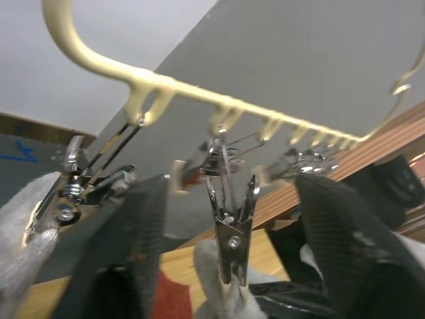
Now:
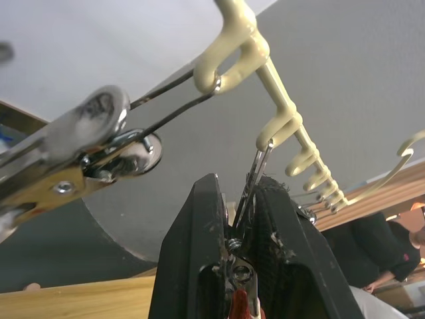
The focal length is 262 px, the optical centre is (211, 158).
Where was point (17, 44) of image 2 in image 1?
[15, 59]
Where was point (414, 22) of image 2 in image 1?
out of view
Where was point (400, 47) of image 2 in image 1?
out of view
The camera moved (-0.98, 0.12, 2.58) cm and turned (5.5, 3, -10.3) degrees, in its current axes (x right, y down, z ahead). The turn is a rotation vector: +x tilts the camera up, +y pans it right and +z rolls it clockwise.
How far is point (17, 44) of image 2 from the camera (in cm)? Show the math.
In image 1: (15, 59)
Lens distortion: small
Without the rotation = (15, 59) rotated by (-5.5, -3, 10.3) degrees = (20, 49)
Disparity in y = 49 − 44 = 5 px, too small to triangulate
Estimated depth ≈ 75.0 cm
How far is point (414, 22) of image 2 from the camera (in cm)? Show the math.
In image 1: out of view, so can't triangulate
Estimated depth ≈ 63.4 cm
